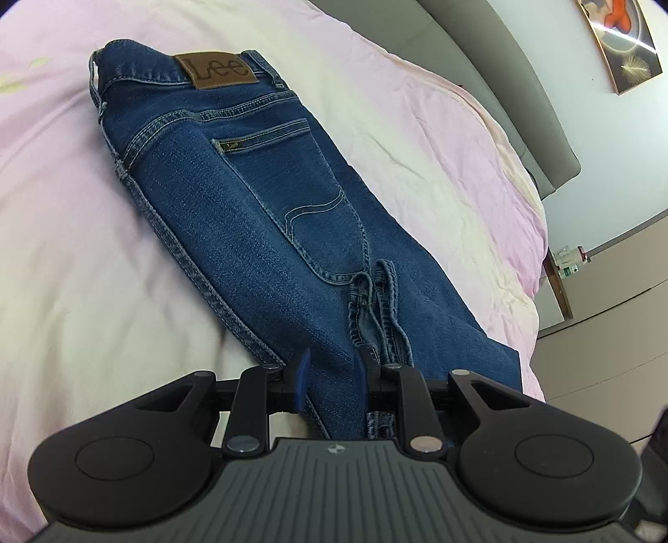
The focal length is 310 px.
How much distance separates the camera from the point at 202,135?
176mm

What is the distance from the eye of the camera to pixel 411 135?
22.72 inches

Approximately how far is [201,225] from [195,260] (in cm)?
2.1

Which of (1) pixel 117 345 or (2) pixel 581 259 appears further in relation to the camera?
(2) pixel 581 259

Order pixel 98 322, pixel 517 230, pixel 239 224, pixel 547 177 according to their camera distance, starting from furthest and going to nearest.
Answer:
pixel 547 177, pixel 517 230, pixel 239 224, pixel 98 322

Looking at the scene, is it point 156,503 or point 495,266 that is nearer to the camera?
point 156,503

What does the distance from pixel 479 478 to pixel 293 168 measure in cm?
25.2

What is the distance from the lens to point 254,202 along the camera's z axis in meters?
0.194

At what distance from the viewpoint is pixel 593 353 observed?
138.0 cm

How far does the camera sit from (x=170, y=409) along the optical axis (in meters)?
0.075

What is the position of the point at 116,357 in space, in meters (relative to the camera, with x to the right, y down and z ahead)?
(-0.109, 0.039, 0.124)

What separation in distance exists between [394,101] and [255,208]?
56.5cm

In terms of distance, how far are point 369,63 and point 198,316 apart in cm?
68.2

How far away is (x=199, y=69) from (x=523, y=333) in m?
0.834

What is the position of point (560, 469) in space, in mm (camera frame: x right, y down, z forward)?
(46, 39, 42)

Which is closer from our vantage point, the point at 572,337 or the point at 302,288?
the point at 302,288

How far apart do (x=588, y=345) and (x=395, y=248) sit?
190.5cm

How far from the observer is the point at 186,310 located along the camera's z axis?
16.5 cm

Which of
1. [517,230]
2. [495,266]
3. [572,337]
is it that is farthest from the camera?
[572,337]

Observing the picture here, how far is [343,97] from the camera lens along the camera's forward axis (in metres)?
0.427

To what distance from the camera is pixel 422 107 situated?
678mm

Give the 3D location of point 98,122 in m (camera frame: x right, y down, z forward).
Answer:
(-0.163, -0.108, 0.149)

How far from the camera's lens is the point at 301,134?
266 millimetres
